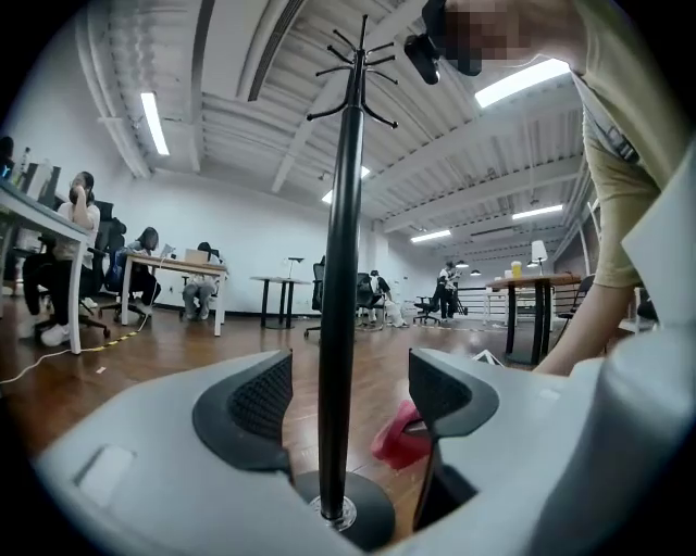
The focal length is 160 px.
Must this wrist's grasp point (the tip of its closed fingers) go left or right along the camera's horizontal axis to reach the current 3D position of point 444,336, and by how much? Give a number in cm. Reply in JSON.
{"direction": "right", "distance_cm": 141.3}

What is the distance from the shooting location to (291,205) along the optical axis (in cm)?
329.8

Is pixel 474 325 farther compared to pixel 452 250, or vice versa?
pixel 452 250

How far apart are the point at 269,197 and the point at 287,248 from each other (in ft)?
3.769

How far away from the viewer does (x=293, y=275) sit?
3280 millimetres

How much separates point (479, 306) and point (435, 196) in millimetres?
3672

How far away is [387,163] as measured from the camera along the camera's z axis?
2.511 metres

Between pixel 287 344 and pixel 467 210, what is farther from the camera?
pixel 467 210

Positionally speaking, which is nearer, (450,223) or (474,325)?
(474,325)

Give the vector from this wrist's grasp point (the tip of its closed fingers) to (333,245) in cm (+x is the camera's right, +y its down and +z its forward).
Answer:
(-2.9, -9.0, 10.3)

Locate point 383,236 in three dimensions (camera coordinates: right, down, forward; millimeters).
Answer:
(1011, -1110, 4750)

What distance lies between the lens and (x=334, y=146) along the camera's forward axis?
7.259 ft

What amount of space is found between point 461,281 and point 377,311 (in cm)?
484.7

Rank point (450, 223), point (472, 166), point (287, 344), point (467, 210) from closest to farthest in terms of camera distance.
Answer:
point (287, 344)
point (472, 166)
point (467, 210)
point (450, 223)

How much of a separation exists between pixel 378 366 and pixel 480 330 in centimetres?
250.7

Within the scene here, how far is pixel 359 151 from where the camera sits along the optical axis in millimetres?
255

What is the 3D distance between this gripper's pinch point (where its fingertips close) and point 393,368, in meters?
1.248

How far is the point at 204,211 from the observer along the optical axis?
2298 mm

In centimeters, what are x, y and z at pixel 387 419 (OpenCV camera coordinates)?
(16.5, 63.2, 55.7)

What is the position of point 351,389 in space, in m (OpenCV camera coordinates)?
(0.014, 0.656, 0.811)

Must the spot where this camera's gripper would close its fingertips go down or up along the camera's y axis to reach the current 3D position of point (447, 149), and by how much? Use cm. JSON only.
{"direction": "up", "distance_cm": 174.2}

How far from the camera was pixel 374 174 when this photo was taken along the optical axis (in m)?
2.828

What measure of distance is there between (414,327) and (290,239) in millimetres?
3054

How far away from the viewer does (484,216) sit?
365.2cm

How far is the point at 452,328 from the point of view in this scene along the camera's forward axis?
9.138 feet

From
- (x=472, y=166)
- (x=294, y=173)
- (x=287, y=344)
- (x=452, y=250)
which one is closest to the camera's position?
(x=287, y=344)

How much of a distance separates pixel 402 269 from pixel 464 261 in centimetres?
287.7
